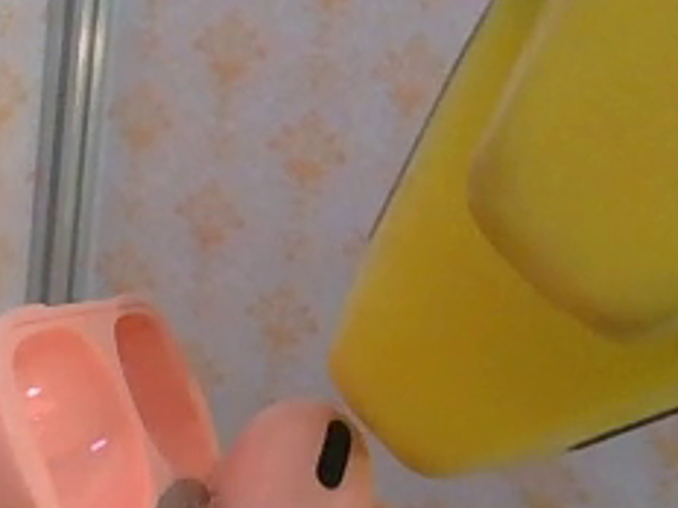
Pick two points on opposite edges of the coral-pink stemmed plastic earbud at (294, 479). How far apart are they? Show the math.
Actual size ≈ 1.4 cm
Edge pixels: (218, 474), (373, 485)
Apparent size = sqrt((373 - 218)^2 + (485 - 474)^2) = 155 px
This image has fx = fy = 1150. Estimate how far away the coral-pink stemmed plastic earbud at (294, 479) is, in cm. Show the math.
Distance = focal length * actual size / apparent size = 1150 * 1.4 / 155 = 10.4 cm
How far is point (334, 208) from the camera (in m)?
0.81
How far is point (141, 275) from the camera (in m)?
0.90
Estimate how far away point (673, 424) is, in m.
0.71
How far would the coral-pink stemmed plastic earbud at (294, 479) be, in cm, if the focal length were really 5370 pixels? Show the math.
Distance = focal length * actual size / apparent size = 5370 * 1.4 / 155 = 48.5 cm
